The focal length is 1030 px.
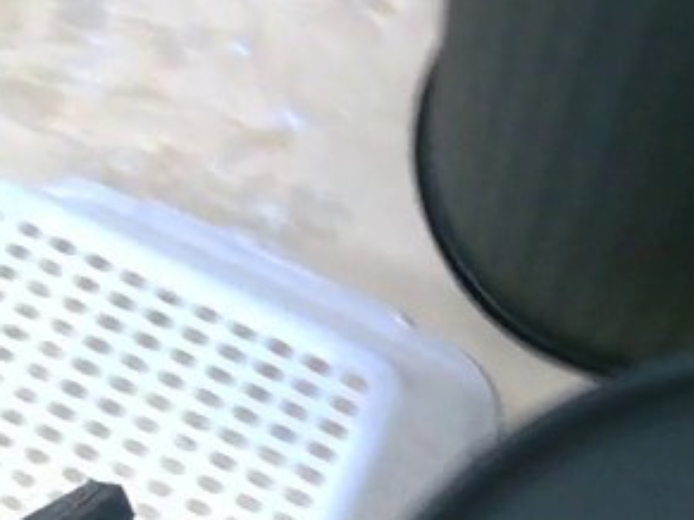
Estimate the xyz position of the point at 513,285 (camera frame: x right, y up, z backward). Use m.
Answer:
(0.074, -0.011, -0.453)

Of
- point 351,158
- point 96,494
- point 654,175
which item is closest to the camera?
point 96,494

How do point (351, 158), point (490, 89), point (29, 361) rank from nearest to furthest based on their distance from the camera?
point (490, 89), point (29, 361), point (351, 158)

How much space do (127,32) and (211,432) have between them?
0.259 m

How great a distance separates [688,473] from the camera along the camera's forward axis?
0.221 metres

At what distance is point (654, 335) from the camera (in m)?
0.418

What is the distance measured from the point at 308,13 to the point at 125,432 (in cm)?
26.1

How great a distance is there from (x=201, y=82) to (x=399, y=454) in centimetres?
23.3

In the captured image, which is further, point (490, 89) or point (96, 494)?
point (490, 89)

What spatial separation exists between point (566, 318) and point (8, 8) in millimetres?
337

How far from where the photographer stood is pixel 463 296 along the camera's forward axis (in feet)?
1.632

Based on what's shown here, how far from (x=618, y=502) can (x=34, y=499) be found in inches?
9.48

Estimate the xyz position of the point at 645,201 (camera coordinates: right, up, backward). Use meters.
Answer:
(0.095, 0.018, -0.325)

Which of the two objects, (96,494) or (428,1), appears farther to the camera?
(428,1)

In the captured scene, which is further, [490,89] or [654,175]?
[490,89]

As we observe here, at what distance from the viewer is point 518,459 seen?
0.224m

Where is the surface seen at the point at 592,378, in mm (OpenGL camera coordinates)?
(116, -56, -477)

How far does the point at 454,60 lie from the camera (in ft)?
1.271

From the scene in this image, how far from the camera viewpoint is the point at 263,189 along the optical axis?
1.721ft

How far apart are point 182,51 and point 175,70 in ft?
0.037

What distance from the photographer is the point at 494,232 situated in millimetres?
428

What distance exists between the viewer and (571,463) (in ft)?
0.735

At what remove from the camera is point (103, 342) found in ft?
1.311
